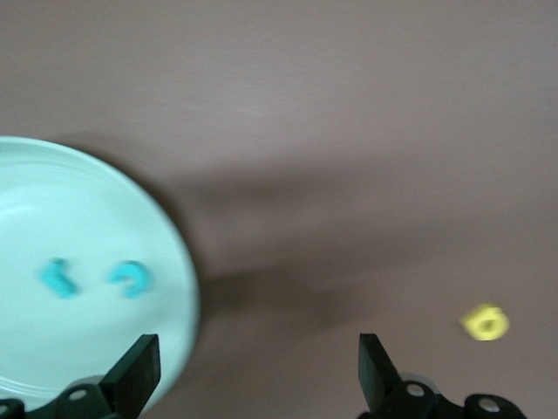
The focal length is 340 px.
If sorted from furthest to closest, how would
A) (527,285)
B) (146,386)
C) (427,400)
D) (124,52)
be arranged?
(527,285) > (124,52) > (146,386) > (427,400)

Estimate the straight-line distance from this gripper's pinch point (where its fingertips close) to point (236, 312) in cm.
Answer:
8.2

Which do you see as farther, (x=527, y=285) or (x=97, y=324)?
(x=527, y=285)

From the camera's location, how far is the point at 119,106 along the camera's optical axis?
210 mm

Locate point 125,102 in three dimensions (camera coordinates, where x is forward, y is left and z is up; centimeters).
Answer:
(21.0, 9.8, 6.9)

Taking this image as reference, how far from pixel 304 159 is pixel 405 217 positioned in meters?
0.084

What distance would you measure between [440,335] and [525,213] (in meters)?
0.112

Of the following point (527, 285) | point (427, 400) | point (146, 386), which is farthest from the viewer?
point (527, 285)

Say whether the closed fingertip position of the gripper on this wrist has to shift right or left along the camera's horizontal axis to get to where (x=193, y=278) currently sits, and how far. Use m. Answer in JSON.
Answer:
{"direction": "left", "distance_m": 0.051}

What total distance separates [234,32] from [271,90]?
0.041 m

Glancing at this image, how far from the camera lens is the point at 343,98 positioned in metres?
0.221

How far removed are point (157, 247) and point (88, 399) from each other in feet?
0.405

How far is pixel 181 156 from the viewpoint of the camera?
21.9 cm

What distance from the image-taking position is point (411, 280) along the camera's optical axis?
9.87 inches

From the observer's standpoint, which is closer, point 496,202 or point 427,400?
point 427,400

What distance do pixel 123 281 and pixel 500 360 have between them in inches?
11.63

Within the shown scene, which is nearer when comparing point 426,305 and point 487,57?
point 487,57

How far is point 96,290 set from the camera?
8.78 inches

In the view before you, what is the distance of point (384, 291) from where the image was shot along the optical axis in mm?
250

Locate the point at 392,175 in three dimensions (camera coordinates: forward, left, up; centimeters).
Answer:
(23.4, -7.7, 2.6)

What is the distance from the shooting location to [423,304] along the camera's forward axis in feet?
0.838

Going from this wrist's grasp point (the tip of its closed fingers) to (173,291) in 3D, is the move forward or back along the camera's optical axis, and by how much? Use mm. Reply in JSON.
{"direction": "forward", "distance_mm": 57}

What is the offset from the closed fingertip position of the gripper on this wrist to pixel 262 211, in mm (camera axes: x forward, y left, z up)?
(66, 2, 63)

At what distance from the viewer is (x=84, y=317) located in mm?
226

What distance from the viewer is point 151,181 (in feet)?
0.721

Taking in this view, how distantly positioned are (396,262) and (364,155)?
8.1 cm

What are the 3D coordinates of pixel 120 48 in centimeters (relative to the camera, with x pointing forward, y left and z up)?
(20.4, 9.8, 10.0)
